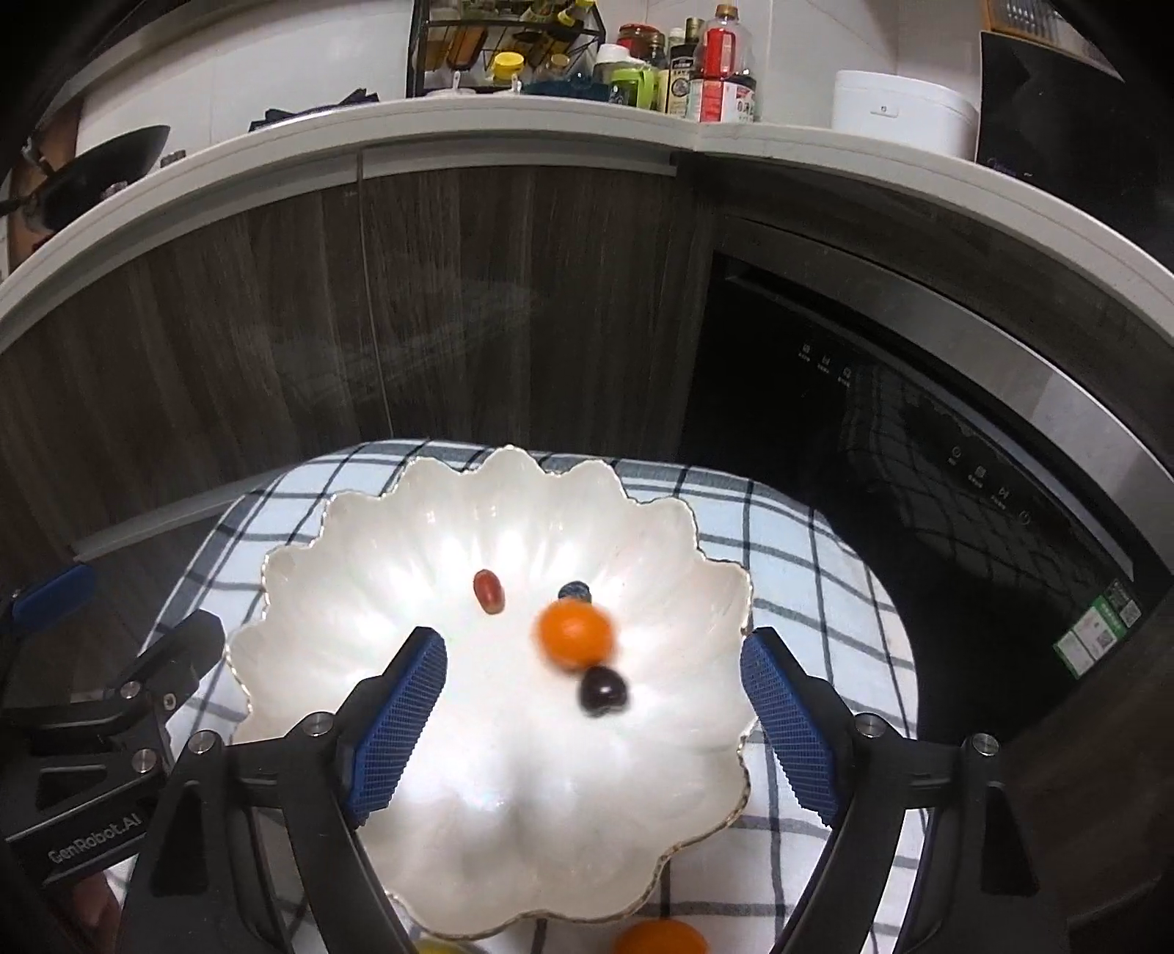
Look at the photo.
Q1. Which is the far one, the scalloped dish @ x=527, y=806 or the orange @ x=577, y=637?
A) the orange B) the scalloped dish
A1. A)

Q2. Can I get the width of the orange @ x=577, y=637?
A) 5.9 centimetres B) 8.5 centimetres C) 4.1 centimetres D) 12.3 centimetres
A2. C)

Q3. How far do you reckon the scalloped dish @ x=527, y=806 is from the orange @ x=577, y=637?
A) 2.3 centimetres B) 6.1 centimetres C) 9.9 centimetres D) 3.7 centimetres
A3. C)

